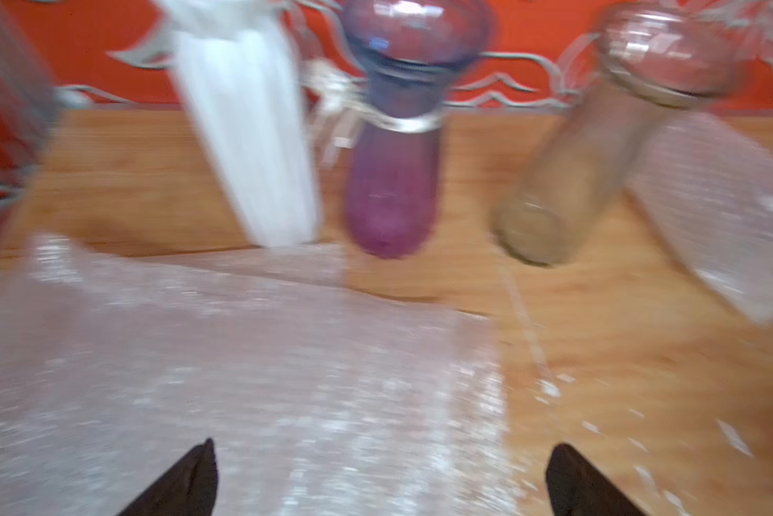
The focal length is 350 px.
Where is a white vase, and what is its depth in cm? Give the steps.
Position in the image: (235, 77)
Edge pixels: (189, 115), (297, 74)
Span in the image = √((297 − 189)² + (115 − 74)²) = 116 px
Physical span ≈ 7.6 cm
Depth = focal length × physical span / span in the image = 350 × 7.6 / 116 = 22.9 cm
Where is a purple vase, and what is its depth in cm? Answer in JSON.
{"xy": [415, 21], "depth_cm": 24.1}
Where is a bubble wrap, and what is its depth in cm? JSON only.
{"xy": [748, 223], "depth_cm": 33.4}
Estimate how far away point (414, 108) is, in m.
0.24
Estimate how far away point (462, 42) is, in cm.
23.6
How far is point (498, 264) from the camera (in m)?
0.39
